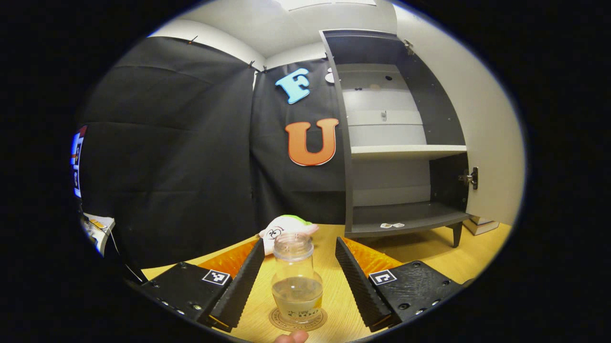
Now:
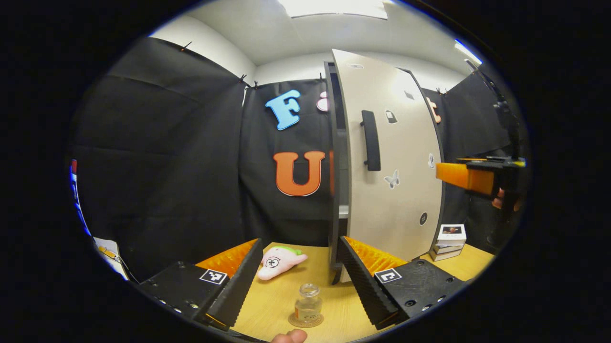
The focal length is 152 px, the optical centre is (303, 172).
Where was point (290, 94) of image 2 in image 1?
[298, 72]
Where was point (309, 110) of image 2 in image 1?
[318, 84]
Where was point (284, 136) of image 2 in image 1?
[295, 108]
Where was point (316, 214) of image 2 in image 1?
[331, 184]
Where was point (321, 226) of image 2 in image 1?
[337, 197]
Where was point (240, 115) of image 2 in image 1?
[251, 95]
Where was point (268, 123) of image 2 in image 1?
[279, 99]
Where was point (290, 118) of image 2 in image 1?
[300, 92]
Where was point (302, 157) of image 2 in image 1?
[315, 126]
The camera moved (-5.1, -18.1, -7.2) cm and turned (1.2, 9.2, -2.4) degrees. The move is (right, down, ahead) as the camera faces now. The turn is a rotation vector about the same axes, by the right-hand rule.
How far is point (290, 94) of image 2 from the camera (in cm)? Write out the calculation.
Same point in image 1: (298, 72)
Lens distortion: too large to triangulate
Depth: about 99.4 cm
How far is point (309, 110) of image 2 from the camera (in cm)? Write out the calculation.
Same point in image 1: (318, 84)
Lens distortion: too large to triangulate
Depth: about 96.3 cm
